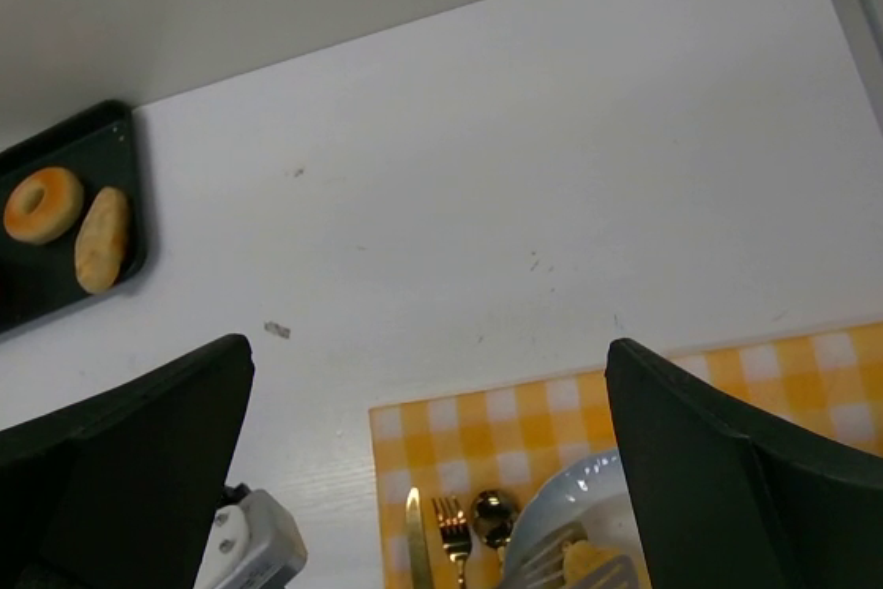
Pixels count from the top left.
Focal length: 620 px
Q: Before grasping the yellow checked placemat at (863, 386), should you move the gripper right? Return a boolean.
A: True
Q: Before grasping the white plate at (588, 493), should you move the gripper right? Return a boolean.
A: True
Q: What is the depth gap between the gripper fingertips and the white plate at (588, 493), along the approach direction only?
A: Close to 8.6 cm.
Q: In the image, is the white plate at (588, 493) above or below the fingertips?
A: The white plate at (588, 493) appears below the fingertips in the image.
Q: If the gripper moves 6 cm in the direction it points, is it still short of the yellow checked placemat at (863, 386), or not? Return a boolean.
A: True
